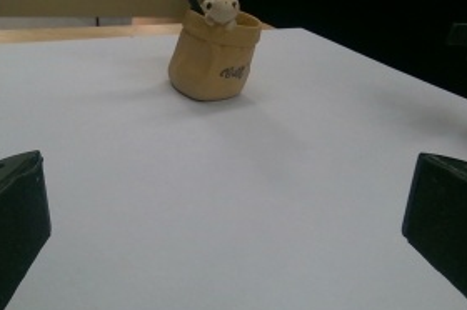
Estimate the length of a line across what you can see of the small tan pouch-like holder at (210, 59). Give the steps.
Real size ~ 7.1 cm
Edges: (200, 99), (221, 25)
Size in pixels = sqrt((221 - 200)**2 + (99 - 25)**2) = 77 px
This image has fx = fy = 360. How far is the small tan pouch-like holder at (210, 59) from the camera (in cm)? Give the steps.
Depth = focal length * real size / size in pixels = 360 * 7.1 / 77 = 33.2 cm
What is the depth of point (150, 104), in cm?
34.0
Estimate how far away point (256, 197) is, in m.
0.257
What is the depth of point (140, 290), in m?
0.179
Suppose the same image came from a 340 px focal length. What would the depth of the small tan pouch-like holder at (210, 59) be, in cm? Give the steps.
Depth = focal length * real size / size in pixels = 340 * 7.1 / 77 = 31.4 cm
